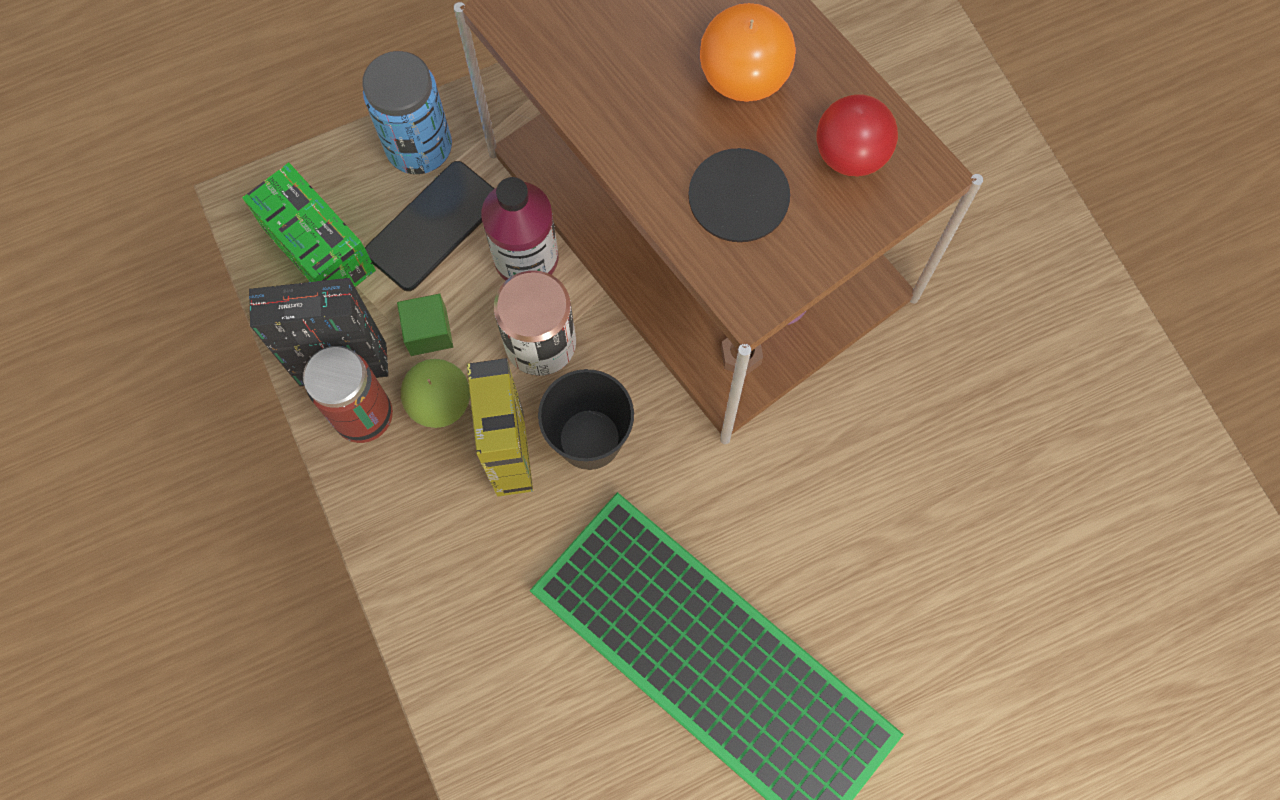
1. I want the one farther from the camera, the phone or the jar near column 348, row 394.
The phone.
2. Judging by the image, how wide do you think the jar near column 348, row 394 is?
Approximately 0.2 feet.
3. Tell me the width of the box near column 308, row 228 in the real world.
Approximately 0.2 feet.
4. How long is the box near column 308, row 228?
Approximately 0.5 feet.
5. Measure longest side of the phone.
Approximately 0.5 feet.
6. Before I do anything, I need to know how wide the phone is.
Approximately 0.2 feet.
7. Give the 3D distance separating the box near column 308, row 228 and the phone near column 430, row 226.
Approximately 0.4 feet.
